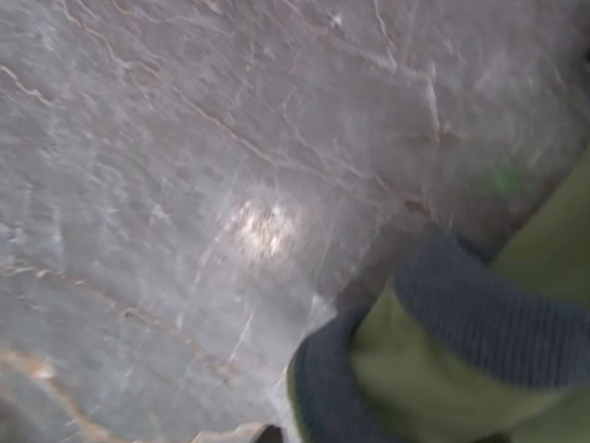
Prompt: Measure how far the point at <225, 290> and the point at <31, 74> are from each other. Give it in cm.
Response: ~7.3 cm

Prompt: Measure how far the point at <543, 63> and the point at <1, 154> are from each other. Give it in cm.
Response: ~14.7 cm

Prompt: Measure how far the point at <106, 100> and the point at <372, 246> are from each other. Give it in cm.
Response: ~7.9 cm

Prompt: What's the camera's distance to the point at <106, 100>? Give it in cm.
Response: ~12.1 cm

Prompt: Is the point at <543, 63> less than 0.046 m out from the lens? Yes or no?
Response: no

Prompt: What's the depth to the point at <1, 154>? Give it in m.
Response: ~0.133 m

